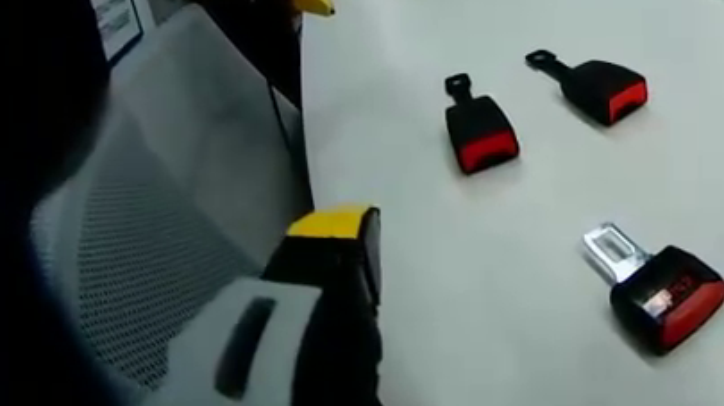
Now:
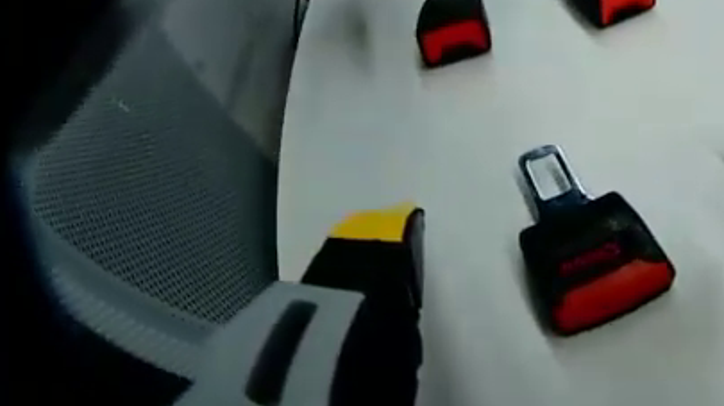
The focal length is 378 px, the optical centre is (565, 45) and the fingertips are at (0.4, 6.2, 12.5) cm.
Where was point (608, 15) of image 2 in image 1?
[614, 114]
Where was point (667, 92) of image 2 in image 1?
[677, 169]
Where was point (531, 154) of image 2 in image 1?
[591, 232]
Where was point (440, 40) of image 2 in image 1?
[476, 151]
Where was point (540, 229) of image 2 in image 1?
[623, 285]
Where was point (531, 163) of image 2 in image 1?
[593, 239]
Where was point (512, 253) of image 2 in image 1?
[604, 309]
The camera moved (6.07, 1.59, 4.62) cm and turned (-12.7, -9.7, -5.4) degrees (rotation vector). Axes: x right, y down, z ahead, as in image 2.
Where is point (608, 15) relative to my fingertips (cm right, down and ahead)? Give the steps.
Match in image 1: (614, 114)
Lens distortion: small
With the camera's turn undone = (614, 114) rotated by (12.7, 9.7, 5.4) degrees = (677, 38)
Parallax in x = 677 - 608 = 69 px
Pixels from centre = 677 - 565 = 112 px
Depth = (focal length * move right - pixels from centre * move ahead) / parallax = (378 * 6.07 - 112 * 4.62) / 69 = (2294.46 - 517.44) / 69 = 1777.02 / 69 = 25.8 cm
Right of the camera = (x - centre x) * depth / focal length = (608 - 565) * 25.8 / 378 = 2.9 cm
Down from the camera = (y - centre y) * depth / focal length = (15 - 45) * 25.8 / 378 = -2.0 cm
Offset = (right, down, depth) - fingertips = (2.9, -2.0, 25.8) - (0.4, 6.2, 12.5) = (2.5, -8.2, 13.3) cm
Between the fingers? no
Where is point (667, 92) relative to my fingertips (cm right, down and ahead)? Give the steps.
Match in image 1: (677, 169)
Lens distortion: too large to triangulate
Depth ~ 21.3 cm
Right of the camera ~ 6.0 cm
Down from the camera ~ 2.7 cm
Offset = (right, down, depth) - fingertips = (6.0, 2.7, 21.3) - (0.4, 6.2, 12.5) = (5.6, -3.5, 8.8) cm
Between the fingers? no
